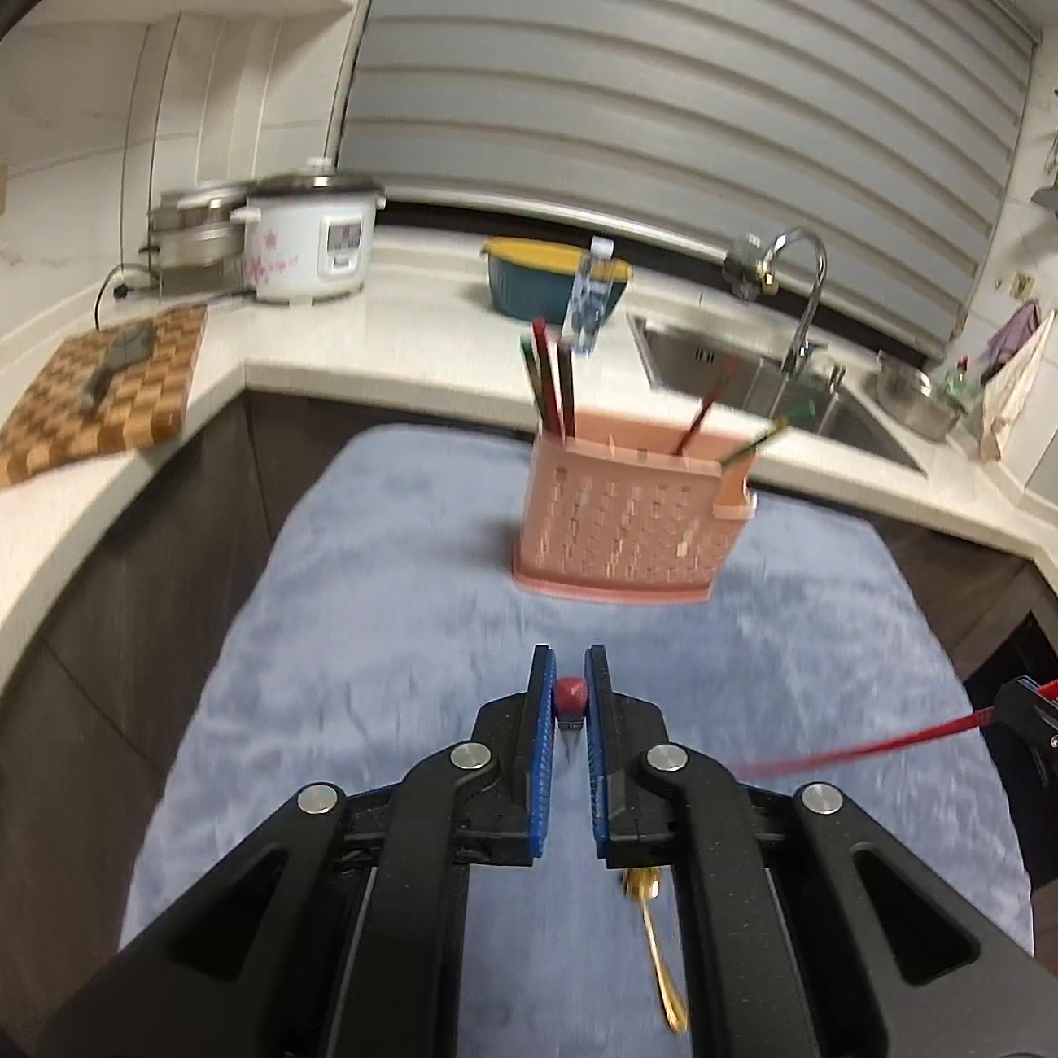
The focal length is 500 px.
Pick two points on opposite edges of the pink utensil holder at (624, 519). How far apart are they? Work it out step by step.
Physical size ≈ 15.6 cm
Edge pixels: (623, 602), (652, 423)
Size in the image = sqrt((652 - 623)^2 + (602 - 423)^2) = 181 px
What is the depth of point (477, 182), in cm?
90.9
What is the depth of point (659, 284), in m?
1.068
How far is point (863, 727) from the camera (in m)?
0.356
